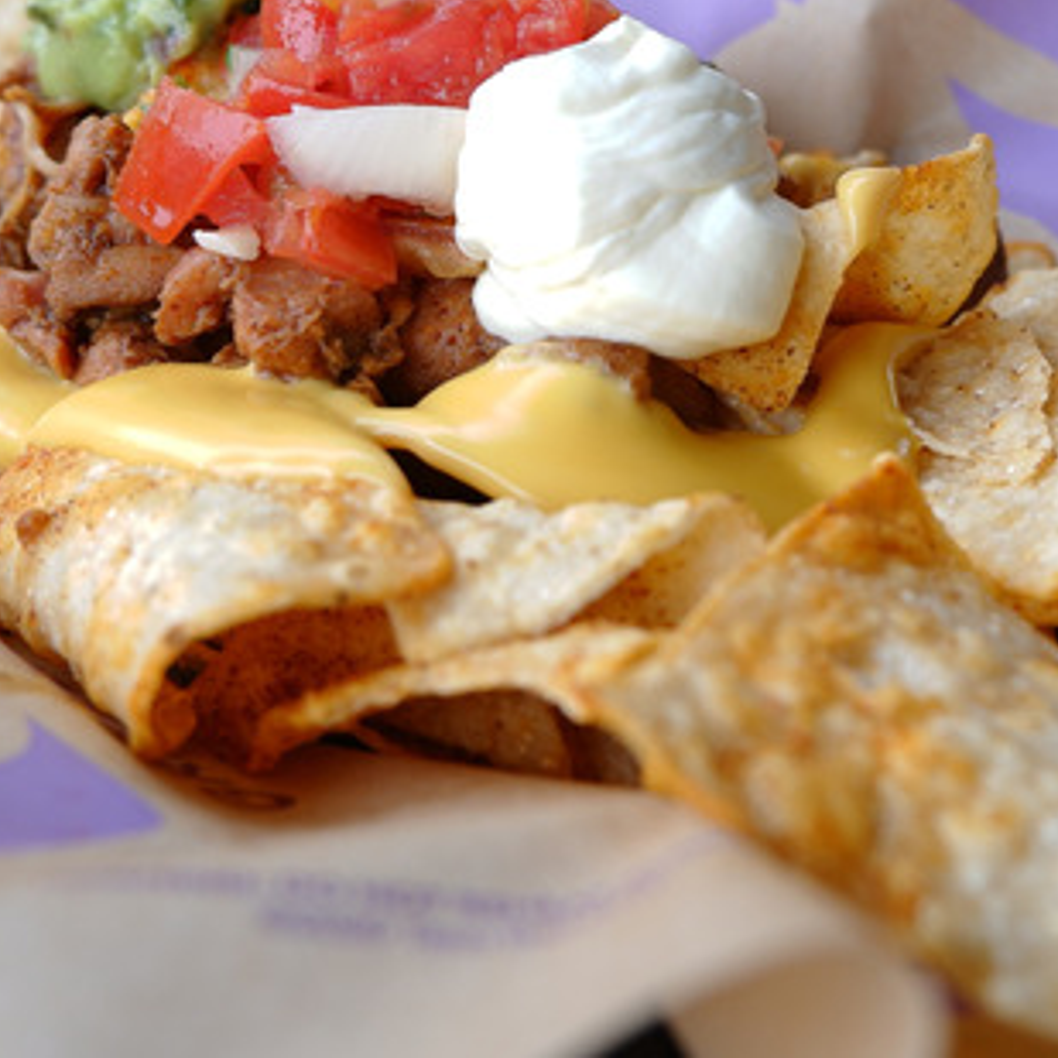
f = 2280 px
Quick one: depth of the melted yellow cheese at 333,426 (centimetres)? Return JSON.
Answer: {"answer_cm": 24.8}
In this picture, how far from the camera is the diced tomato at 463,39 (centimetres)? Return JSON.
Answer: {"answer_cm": 27.0}
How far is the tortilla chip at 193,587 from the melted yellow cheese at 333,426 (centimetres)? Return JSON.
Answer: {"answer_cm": 3.5}
